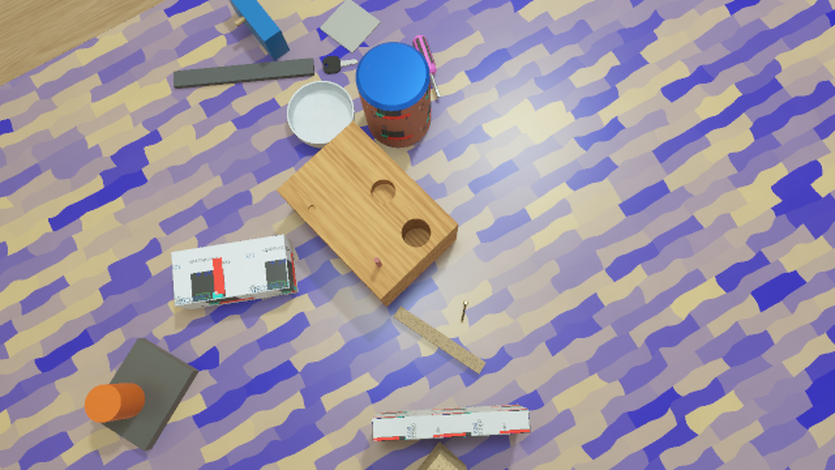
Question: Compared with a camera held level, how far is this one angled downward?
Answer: 78°

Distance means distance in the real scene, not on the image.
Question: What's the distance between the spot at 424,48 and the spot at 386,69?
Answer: 12.5 cm

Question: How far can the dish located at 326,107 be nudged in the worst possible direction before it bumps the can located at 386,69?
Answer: 1.3 cm

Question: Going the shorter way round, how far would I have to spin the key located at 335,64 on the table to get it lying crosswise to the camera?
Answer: 5°

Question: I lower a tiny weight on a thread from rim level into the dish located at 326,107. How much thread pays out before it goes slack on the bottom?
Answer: 1.7 cm

